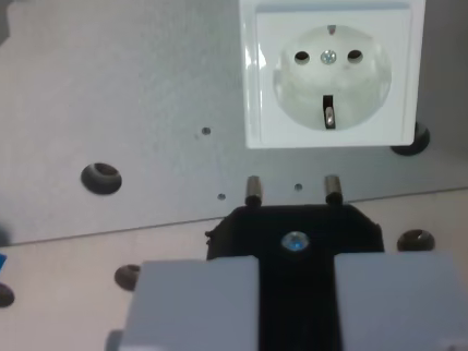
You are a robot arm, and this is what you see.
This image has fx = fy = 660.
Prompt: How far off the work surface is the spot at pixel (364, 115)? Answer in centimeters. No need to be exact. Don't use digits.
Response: Five centimetres

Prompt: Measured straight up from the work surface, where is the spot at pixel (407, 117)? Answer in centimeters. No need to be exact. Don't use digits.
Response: Five centimetres

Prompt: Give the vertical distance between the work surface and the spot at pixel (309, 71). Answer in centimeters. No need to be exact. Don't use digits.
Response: Three centimetres

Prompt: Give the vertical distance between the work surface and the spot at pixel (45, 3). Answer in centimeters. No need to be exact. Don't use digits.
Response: Zero centimetres

